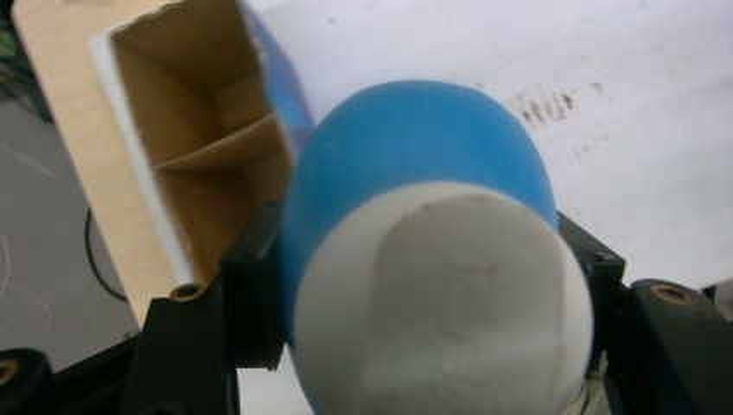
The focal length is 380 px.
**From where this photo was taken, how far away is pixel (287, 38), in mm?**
Looks like 410 mm.

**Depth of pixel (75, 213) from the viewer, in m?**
I'd say 1.186 m.

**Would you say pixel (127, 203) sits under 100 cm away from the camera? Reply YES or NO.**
YES.

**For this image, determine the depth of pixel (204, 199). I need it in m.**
It's about 0.316 m away.

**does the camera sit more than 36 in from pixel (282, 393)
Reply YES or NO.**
NO.

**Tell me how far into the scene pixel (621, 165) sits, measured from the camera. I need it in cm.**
Roughly 39.5 cm.

